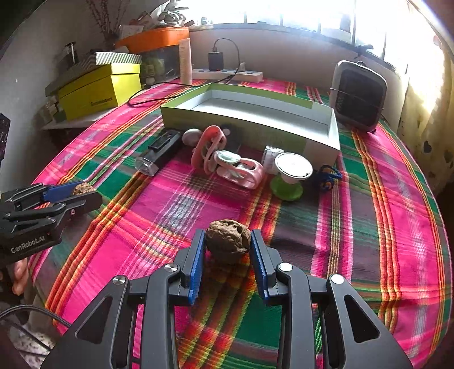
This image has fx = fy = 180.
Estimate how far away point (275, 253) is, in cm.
8.8
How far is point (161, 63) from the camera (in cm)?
47.1
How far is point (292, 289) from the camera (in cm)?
6.0
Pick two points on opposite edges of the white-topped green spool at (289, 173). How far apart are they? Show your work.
True span ≈ 4.3 cm
Edge pixels: (278, 197), (299, 154)
Span in the image = √((299 - 278)² + (197 - 154)²) = 48 px
